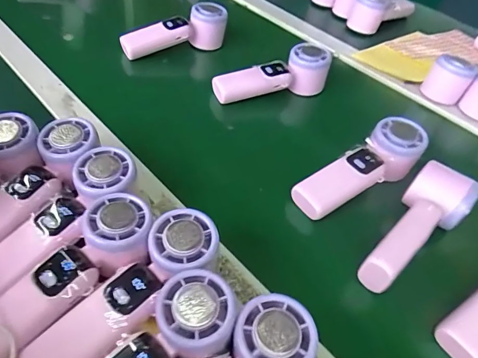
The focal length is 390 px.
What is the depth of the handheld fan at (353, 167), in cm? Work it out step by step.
Edges: (305, 214), (421, 127)
Actual size: about 15.9 cm
Size in the image = sqrt((421 - 305)^2 + (214 - 127)^2) = 145 px
Depth = focal length * actual size / size in the image = 390 * 15.9 / 145 = 42.8 cm
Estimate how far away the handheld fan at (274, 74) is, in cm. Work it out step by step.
Edges: (212, 78), (330, 67)
Actual size: about 16.7 cm
Size in the image = sqrt((330 - 212)^2 + (78 - 67)^2) = 119 px
Depth = focal length * actual size / size in the image = 390 * 16.7 / 119 = 54.7 cm
